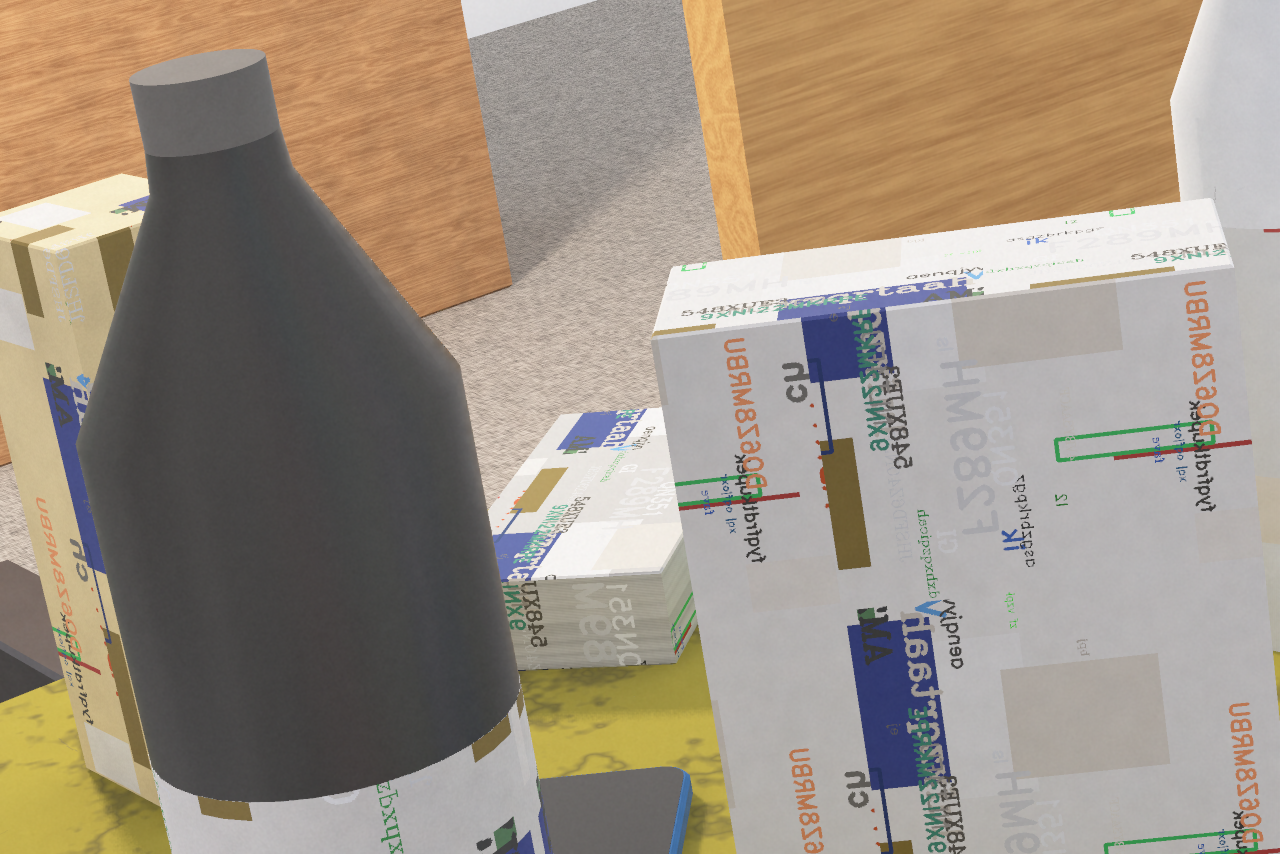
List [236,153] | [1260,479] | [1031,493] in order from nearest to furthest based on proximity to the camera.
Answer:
[236,153]
[1031,493]
[1260,479]

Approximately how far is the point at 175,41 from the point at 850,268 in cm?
337.8

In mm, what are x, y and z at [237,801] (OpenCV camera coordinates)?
(-89, 83, 667)

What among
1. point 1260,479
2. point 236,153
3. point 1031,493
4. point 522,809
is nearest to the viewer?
point 236,153

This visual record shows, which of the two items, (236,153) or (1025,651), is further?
(1025,651)

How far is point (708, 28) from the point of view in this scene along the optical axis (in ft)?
7.44

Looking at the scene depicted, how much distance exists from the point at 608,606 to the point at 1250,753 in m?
0.34

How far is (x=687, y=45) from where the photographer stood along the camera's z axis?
19.225ft

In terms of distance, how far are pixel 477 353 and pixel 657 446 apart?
297.9 cm

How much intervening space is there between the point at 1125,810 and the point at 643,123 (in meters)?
4.55

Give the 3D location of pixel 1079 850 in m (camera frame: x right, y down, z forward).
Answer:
(0.117, 0.113, 0.801)

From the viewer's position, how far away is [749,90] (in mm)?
2274

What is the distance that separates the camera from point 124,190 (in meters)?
1.03

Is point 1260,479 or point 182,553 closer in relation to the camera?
point 182,553

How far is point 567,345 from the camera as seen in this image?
162.90 inches

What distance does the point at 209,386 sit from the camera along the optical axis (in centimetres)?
64.1

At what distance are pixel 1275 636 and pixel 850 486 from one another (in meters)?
0.30

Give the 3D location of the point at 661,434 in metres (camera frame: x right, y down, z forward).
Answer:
(0.009, 0.003, 1.215)

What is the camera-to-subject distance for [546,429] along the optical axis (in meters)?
3.81

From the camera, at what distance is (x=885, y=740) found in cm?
79.6

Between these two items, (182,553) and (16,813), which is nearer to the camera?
(182,553)

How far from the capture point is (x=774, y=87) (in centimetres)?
228.7

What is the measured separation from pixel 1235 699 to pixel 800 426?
135mm
